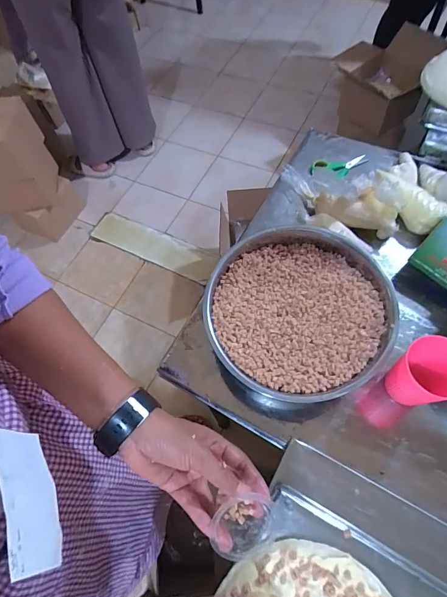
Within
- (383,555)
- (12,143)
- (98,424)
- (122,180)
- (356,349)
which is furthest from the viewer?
(122,180)

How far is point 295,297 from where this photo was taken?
1.686ft

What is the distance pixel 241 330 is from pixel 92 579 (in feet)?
1.142

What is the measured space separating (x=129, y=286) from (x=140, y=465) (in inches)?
45.67

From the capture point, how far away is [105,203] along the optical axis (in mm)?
1742

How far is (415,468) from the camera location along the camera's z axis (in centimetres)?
46.7

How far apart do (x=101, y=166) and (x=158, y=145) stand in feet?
0.993

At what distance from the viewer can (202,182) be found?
162.3cm

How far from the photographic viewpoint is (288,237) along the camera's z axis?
22.06 inches

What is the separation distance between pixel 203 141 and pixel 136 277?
810 mm

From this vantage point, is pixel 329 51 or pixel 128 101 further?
pixel 329 51

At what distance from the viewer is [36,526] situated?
25.3 centimetres

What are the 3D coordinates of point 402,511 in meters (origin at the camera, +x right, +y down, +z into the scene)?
(0.205, 0.244, 0.402)

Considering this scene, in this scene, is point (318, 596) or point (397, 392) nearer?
point (318, 596)

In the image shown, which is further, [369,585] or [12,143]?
[12,143]

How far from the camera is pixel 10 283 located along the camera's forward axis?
316 millimetres

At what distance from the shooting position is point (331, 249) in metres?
0.554

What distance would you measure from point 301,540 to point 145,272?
1213 millimetres

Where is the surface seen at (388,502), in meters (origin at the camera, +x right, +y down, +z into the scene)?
(0.191, 0.236, 0.407)

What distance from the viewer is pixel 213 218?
1.572m

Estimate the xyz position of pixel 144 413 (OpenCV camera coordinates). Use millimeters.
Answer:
(-71, 102, 314)

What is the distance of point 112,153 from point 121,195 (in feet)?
0.731

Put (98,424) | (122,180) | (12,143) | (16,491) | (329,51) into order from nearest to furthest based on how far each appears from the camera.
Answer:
1. (16,491)
2. (98,424)
3. (12,143)
4. (122,180)
5. (329,51)
